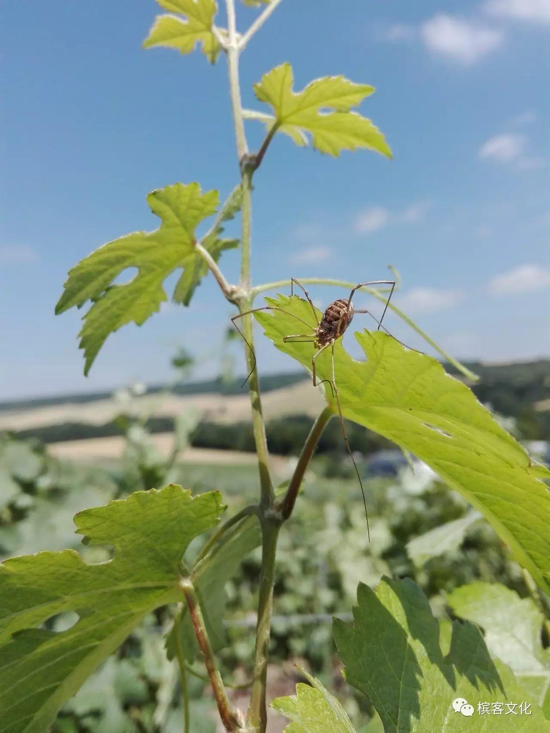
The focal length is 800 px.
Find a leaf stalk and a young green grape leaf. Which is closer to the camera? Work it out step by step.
Leaf stalk: at (209, 660), depth: about 11.4 cm
Young green grape leaf: at (148, 264), depth: about 15.4 cm
Compare the depths: 11.4 < 15.4
Answer: leaf stalk
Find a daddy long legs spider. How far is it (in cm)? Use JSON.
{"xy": [328, 339], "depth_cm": 13.7}
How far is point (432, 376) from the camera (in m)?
0.106
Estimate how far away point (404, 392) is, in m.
0.111
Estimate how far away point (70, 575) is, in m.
0.112
